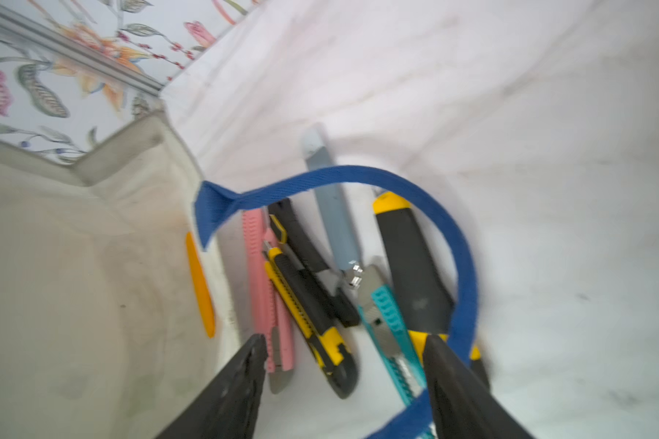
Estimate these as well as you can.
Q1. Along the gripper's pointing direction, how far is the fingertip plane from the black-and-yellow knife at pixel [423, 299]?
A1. Only counting the approach direction, the black-and-yellow knife at pixel [423, 299] is forward of the fingertip plane by 6.6 centimetres.

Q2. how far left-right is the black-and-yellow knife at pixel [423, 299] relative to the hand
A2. To line the gripper up with the black-and-yellow knife at pixel [423, 299], it needs to move 5.5 centimetres to the right.

